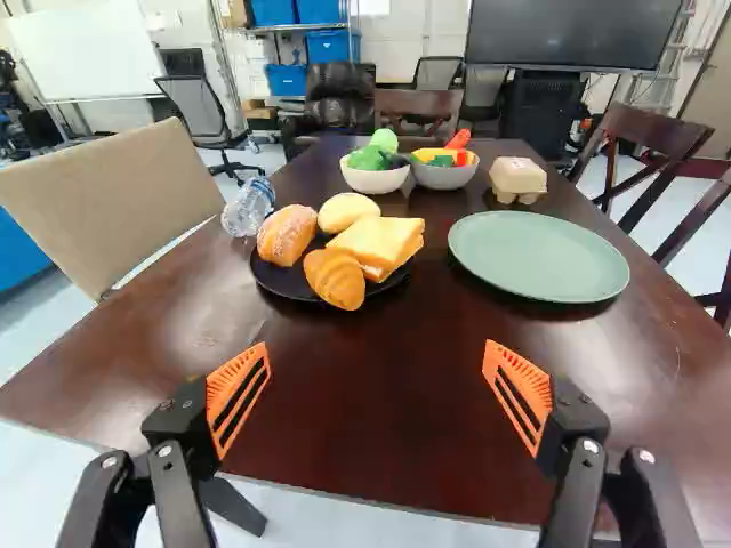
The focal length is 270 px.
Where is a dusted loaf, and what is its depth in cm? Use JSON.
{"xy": [286, 234], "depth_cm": 39.0}
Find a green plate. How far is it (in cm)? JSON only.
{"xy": [538, 257], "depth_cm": 41.4}
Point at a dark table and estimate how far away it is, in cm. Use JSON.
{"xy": [366, 388], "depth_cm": 25.7}
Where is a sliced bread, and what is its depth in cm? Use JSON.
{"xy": [382, 243], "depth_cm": 37.5}
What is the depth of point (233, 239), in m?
0.474
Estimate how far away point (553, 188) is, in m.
0.644
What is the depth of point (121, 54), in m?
3.000
